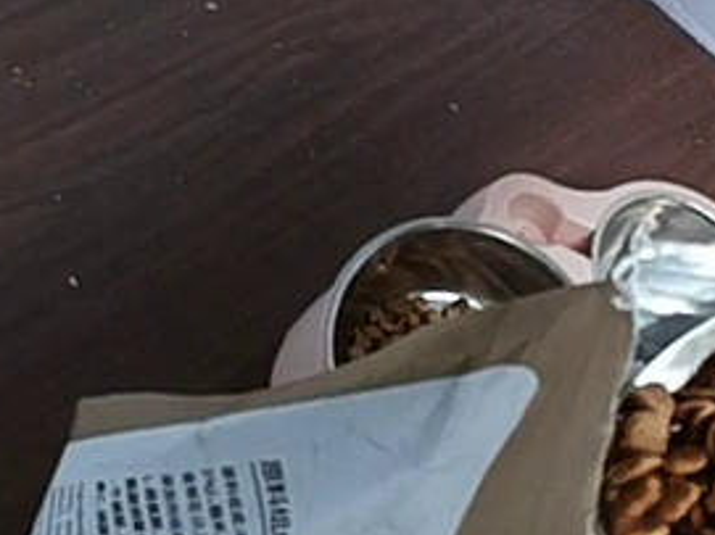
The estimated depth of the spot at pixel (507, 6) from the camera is 25.1 inches.
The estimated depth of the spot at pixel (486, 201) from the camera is 18.2 inches.
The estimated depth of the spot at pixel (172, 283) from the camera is 17.7 inches.
